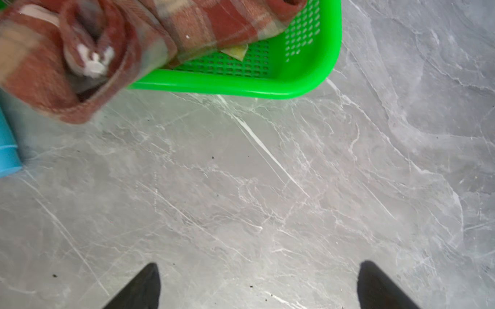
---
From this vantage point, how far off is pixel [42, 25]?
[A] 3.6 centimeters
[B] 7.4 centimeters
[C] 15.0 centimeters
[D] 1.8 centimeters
[C]
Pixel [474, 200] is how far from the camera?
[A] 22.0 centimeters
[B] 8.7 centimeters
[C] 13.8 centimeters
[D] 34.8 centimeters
[D]
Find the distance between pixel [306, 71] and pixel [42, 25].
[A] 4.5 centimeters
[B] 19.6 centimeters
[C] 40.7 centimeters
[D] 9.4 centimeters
[B]
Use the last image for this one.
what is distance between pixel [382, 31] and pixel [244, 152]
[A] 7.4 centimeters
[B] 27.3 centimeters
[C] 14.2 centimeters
[B]
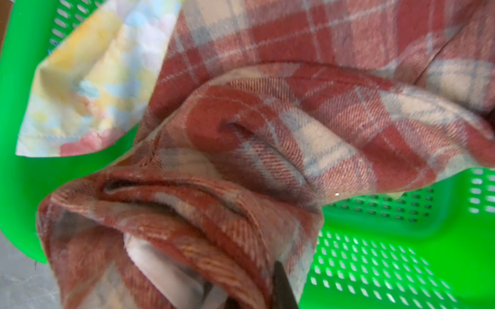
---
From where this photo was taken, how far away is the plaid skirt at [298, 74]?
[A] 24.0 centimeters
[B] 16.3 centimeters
[B]
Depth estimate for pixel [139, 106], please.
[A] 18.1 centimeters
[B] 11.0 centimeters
[A]
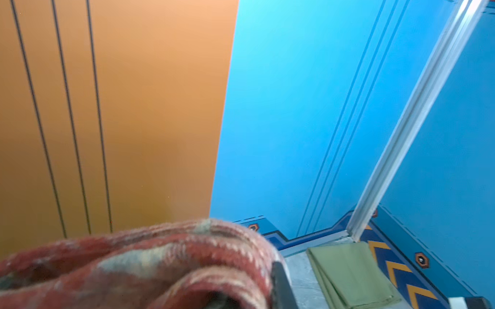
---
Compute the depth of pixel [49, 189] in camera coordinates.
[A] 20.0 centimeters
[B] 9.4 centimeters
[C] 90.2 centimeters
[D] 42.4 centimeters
[D]
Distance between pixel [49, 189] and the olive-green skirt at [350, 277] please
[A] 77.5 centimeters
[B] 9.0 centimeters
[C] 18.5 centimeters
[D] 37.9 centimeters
[A]
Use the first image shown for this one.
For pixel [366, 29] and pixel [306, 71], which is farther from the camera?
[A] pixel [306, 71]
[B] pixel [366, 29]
[B]
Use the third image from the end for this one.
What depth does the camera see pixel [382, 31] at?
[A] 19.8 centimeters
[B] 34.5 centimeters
[B]
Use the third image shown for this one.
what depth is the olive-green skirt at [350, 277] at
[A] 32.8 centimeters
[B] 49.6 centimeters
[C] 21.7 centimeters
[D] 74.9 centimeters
[D]
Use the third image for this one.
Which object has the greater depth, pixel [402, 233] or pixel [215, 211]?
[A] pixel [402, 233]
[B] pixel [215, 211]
[A]
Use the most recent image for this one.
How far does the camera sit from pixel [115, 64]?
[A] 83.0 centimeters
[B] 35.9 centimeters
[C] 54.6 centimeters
[B]
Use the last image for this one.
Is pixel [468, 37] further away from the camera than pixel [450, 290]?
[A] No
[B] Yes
[A]
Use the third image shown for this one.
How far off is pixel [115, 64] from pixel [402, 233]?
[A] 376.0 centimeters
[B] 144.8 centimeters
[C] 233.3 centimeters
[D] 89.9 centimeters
[D]
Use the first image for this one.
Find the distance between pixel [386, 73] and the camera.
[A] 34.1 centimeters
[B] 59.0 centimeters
[A]
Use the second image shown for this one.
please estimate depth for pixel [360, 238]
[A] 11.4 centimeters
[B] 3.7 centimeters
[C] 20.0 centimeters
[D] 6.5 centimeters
[C]
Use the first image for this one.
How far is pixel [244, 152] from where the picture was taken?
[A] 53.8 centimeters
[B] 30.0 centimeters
[B]
